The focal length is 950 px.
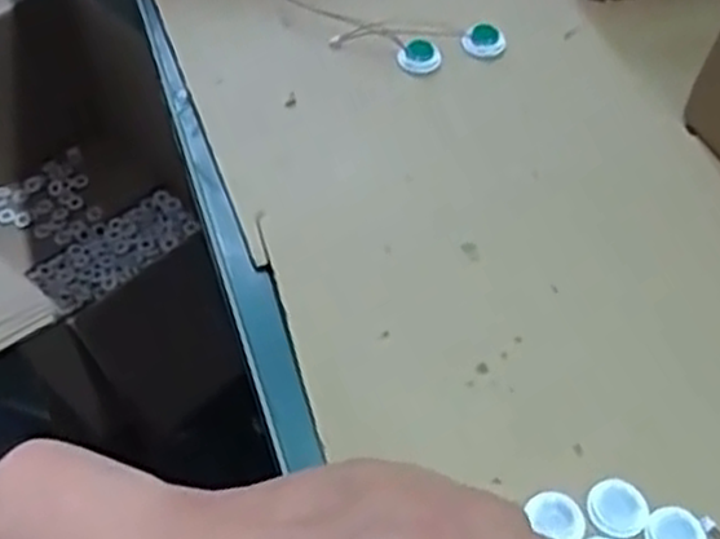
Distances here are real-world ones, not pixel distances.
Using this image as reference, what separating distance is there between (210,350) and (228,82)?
479 mm

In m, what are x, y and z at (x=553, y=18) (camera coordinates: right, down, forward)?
(0.110, -0.142, 0.543)

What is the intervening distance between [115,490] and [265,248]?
0.15m

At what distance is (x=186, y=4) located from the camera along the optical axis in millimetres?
532

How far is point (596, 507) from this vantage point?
366 millimetres

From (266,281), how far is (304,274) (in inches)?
0.68

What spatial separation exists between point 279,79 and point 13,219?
949mm

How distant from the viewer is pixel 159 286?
95.0cm

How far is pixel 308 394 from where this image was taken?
394 millimetres

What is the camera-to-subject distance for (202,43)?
510 mm

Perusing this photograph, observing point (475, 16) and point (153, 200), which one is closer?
point (475, 16)

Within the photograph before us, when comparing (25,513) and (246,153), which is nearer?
(25,513)

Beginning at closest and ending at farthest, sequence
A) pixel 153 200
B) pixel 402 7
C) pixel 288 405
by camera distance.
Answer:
pixel 288 405, pixel 402 7, pixel 153 200

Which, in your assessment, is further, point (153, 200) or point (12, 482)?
point (153, 200)

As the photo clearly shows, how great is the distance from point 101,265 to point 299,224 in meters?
0.92

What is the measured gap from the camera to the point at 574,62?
1.721 feet

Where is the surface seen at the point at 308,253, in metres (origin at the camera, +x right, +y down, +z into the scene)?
(-0.023, -0.007, 0.433)

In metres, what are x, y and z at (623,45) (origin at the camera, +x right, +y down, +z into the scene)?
(0.147, -0.125, 0.535)

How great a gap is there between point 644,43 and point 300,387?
29.2 centimetres

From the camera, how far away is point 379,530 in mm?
290

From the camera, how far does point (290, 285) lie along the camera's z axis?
0.42 m

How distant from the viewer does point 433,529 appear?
0.29 m

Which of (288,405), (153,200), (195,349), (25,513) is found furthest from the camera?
(153,200)
